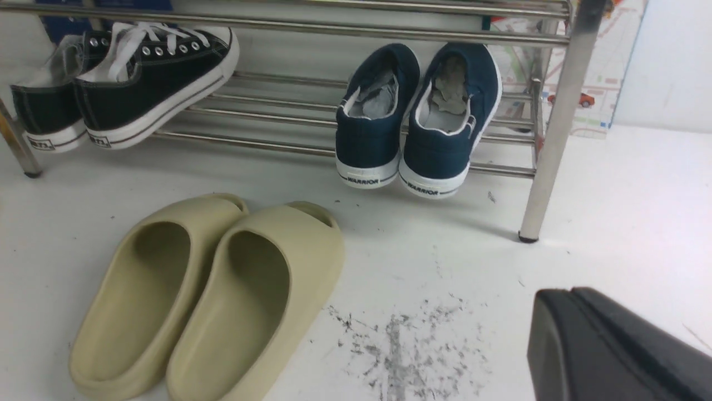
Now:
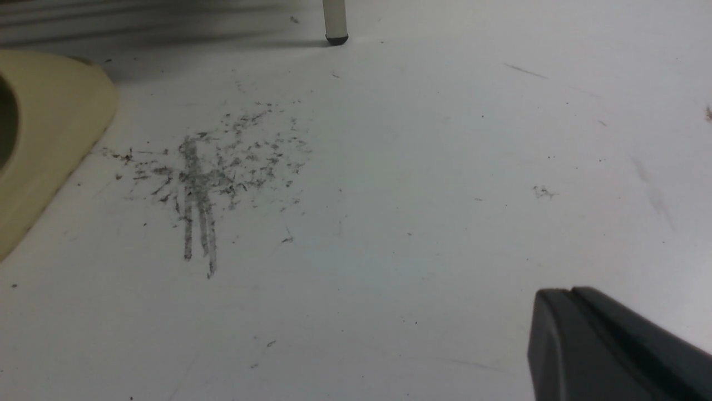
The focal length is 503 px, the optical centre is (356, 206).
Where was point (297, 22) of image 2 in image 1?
[493, 201]
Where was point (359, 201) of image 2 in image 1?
out of view
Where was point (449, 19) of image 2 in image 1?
[638, 240]
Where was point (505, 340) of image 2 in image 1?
out of view
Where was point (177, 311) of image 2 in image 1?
out of view
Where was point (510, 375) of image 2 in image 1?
out of view
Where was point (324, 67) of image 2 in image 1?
[513, 269]
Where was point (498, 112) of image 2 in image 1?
hidden
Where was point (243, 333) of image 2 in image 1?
out of view
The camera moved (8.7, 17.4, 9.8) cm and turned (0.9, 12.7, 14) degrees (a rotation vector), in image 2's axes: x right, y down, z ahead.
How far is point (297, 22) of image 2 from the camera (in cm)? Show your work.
Same point in image 1: (493, 201)
Lens distortion: small
Corrected for the turn = (493, 201) rotated by (-0.9, -12.7, -14) degrees = (375, 190)
Disparity in y = 190 − 22 = 168 px
Pixels from centre = 190 − 206 = -16 px
Depth = (focal length × move down − pixels from centre × move ahead) / disparity = (503 × 17.4 − (-16) × 9.8) / 168 = (8752.2 − (-156.8)) / 168 = 8909 / 168 = 53.0 cm
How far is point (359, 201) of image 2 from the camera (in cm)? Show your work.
Same point in image 1: out of view, so can't triangulate
Estimated depth ≈ 33.1 cm
